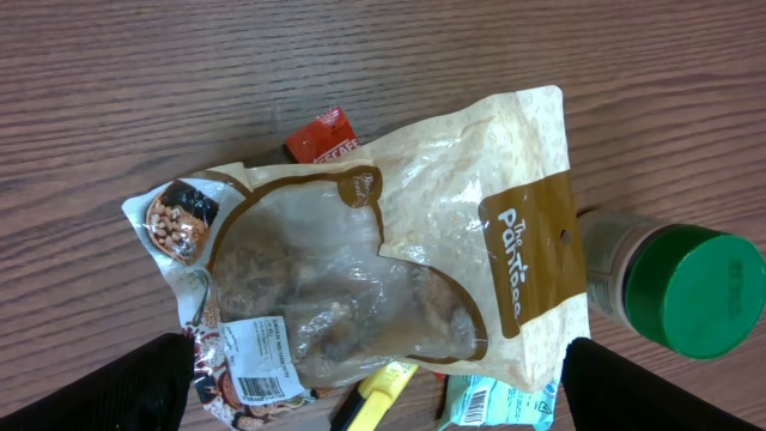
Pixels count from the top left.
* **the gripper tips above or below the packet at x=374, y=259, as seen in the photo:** below
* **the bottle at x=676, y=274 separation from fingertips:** 16.8 cm
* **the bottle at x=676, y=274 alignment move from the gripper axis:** right by 14.2 cm / down by 3.2 cm
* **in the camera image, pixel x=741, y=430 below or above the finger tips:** below
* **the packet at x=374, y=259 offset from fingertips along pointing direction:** 8.8 cm
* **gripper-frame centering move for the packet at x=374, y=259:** left by 0.3 cm / down by 2.6 cm
